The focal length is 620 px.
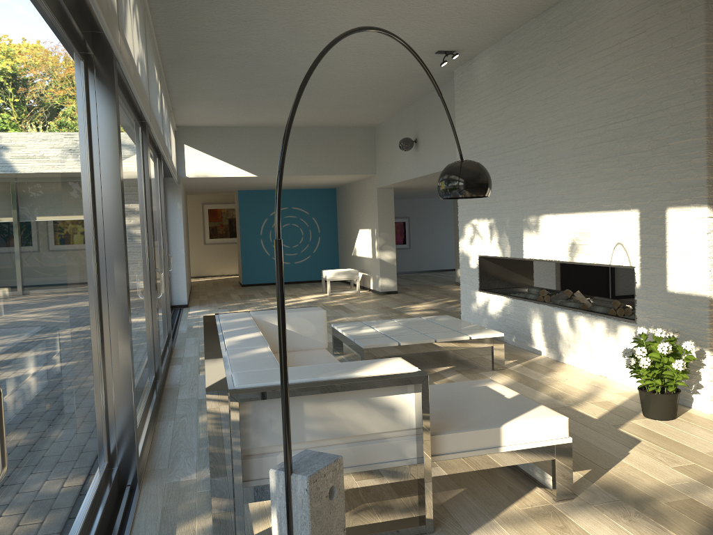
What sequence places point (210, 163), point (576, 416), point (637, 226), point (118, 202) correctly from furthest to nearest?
point (210, 163) > point (637, 226) > point (576, 416) > point (118, 202)

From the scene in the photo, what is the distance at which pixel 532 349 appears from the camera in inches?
230

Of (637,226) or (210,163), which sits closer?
(637,226)

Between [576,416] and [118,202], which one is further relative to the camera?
[576,416]

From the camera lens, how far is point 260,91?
8.01m

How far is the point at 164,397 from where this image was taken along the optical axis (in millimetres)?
4714

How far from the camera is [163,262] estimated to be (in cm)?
658

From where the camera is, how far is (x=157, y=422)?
4.08 meters

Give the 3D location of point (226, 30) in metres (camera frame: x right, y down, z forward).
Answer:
(-1.17, -2.06, 5.54)

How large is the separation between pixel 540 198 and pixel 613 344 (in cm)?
153

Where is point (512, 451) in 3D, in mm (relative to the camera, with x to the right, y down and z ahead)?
(665, 820, 2636)

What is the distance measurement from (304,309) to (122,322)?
66.9 inches

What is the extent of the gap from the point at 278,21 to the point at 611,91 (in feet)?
9.24

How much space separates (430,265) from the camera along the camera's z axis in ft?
53.7

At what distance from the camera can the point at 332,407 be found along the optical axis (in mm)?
2435

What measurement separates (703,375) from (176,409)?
11.5 feet

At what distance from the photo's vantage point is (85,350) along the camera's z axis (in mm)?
2584

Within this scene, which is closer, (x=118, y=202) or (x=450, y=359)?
(x=118, y=202)

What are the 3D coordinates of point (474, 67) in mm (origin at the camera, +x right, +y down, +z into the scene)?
(1290, -2094, 6750)

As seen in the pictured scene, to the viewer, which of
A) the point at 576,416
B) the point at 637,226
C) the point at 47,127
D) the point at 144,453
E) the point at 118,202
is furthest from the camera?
the point at 637,226

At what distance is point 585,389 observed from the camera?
4.49 m

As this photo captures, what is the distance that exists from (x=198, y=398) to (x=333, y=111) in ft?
19.7

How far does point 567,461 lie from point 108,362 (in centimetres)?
218
